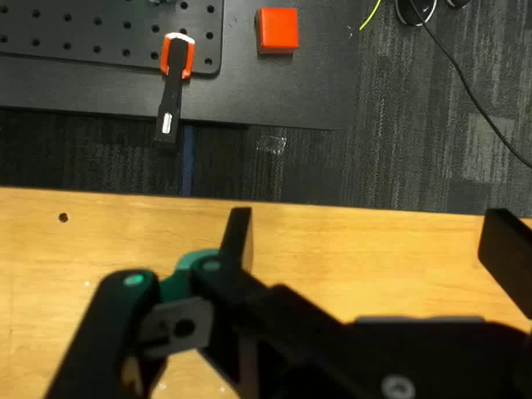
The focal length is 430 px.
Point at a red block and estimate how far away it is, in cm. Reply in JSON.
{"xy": [277, 30], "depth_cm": 42.7}
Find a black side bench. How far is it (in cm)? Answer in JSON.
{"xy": [95, 86], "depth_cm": 41.0}
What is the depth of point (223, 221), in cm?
44.6
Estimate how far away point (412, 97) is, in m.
1.352
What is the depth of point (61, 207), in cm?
40.8
